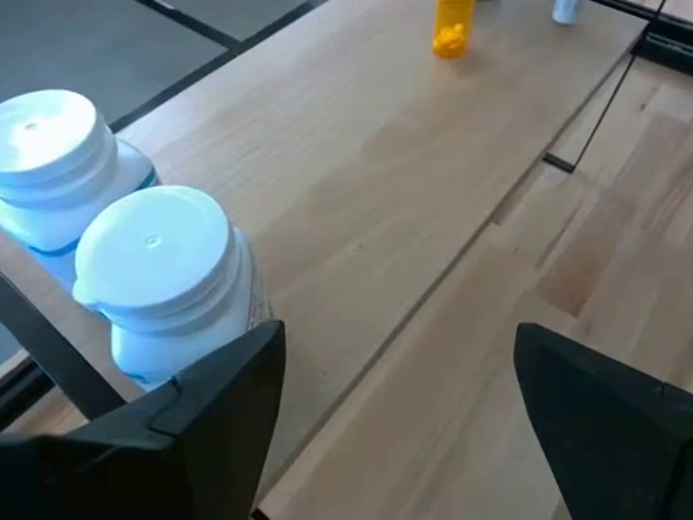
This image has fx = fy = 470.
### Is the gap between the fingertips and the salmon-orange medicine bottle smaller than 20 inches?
Yes

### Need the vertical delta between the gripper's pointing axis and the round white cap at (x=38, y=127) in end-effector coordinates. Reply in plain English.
Move 1.8 inches up.

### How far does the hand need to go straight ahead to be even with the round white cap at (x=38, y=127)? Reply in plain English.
About 2.0 inches, forward only.

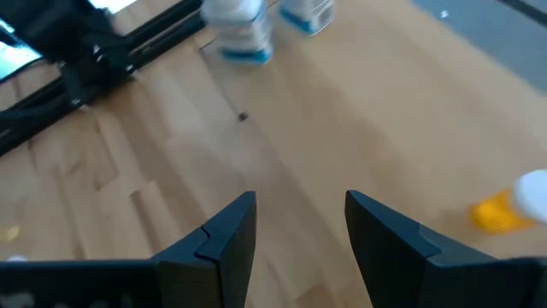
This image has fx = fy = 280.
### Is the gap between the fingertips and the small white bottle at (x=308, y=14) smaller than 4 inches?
No

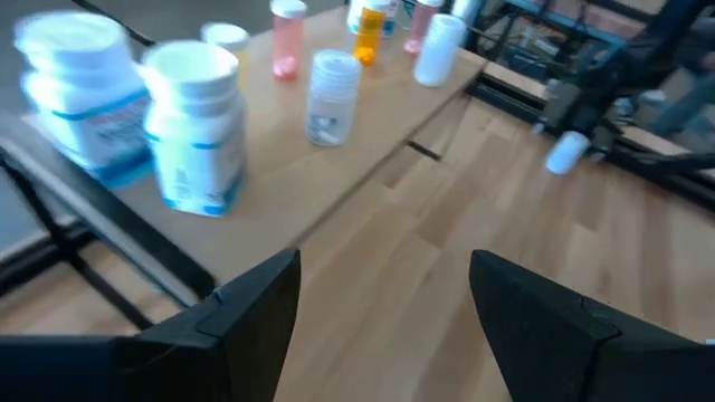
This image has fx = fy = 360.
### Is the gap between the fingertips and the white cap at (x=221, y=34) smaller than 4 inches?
No

